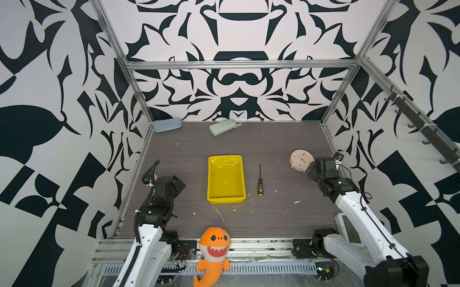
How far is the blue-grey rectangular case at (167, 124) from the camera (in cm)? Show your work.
Endpoints: (153, 127), (181, 122)
Real size: about 18.1 cm
Size in the image = sqrt((181 - 153)^2 + (127 - 122)^2) = 28 px
Focal length: about 180 px
Distance = focal length * real size / size in the image = 180 * 18.1 / 28 = 116.4 cm
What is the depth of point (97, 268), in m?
0.716
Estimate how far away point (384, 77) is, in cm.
78.3
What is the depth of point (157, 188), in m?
0.601
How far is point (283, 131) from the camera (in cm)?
121.6
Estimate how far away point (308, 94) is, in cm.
112.5
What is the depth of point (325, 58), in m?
0.958
